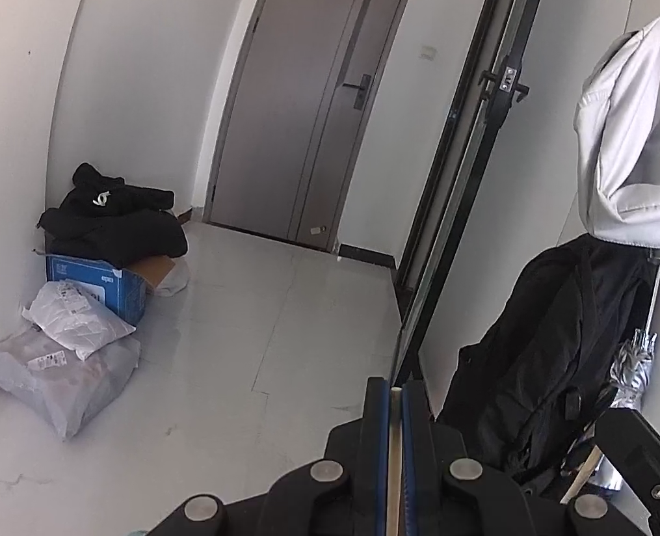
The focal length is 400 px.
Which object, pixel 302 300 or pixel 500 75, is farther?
pixel 302 300

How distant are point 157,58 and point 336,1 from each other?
1.17 m

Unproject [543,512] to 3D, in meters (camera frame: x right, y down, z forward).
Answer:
(0.040, 0.047, 0.058)

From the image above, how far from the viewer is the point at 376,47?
205.9 cm

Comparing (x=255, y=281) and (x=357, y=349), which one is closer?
(x=357, y=349)

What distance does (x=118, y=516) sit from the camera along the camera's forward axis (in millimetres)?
626

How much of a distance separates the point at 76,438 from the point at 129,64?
1.22m

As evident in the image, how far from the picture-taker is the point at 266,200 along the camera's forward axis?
2427 millimetres

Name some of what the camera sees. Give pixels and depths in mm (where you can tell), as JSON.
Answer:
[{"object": "white bag", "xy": [646, 150]}, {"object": "black-framed glass door", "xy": [484, 124]}, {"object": "blue box", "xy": [93, 287], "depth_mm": 1056}, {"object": "tiled floor", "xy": [237, 358], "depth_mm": 1275}, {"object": "grey door", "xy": [321, 98], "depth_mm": 2191}]

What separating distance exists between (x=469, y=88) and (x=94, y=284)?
6.153ft

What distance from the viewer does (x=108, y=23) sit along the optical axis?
963mm

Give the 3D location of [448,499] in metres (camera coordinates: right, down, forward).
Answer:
(0.021, 0.045, 0.065)

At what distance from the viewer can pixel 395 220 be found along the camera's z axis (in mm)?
2407

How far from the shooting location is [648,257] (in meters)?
0.38

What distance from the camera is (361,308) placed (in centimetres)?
186.9

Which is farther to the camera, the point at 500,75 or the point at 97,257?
the point at 97,257

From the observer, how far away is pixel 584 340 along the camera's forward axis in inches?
14.45

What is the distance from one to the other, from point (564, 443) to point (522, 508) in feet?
1.49
